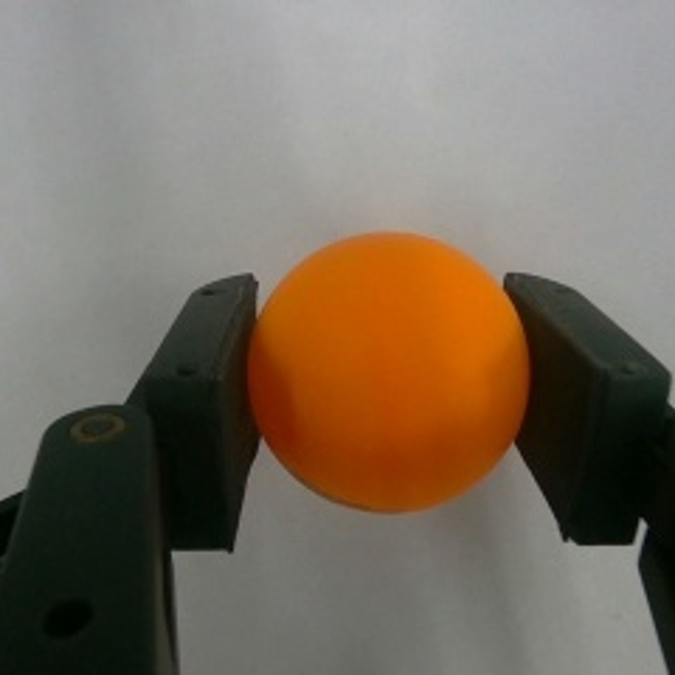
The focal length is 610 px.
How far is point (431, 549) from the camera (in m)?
0.12
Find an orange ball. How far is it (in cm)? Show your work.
Position in the image: (389, 347)
Edges: (388, 234), (388, 510)
Apparent size = 510 - 234 = 276 px
Physical size: about 4.1 cm
Depth = focal length * physical size / apparent size = 610 * 4.1 / 276 = 9.1 cm
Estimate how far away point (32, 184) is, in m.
0.13
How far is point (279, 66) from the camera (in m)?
0.13
